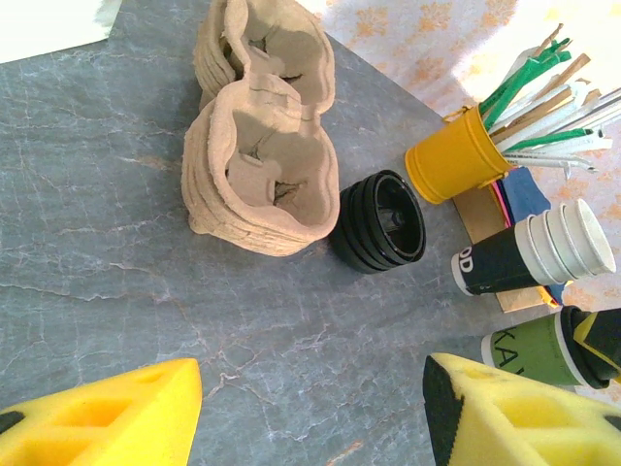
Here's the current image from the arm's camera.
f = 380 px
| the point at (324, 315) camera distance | 336 millimeters. |
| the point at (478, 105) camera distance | 475 millimeters. |
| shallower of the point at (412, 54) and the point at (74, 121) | The point at (74, 121). |
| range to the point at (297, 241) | 252 millimeters. |
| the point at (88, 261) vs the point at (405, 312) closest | The point at (88, 261). |
